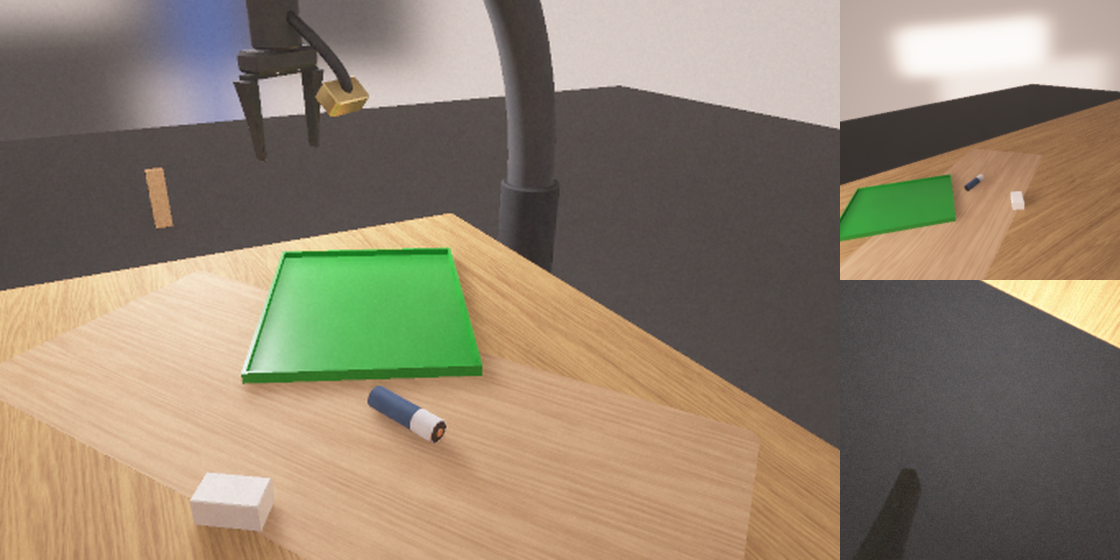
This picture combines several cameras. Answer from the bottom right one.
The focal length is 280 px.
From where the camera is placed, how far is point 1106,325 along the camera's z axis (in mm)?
167

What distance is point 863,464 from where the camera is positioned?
1.37 metres

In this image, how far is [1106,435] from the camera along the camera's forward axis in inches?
42.60

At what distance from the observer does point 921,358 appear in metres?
0.96

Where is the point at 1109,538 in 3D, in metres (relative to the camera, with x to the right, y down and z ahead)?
(0.782, 0.720, 1.611)

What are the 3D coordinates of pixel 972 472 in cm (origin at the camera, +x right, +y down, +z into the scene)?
(-3.1, 24.9, 132.9)

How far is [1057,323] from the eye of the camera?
0.82 metres

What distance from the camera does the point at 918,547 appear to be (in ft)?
6.24

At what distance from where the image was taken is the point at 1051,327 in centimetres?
83.0

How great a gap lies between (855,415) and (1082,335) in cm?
90.5

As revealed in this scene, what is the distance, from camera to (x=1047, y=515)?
4.955 feet

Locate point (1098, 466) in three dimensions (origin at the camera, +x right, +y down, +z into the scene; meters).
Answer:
(0.534, 0.209, 1.206)

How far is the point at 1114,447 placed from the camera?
3.676 feet
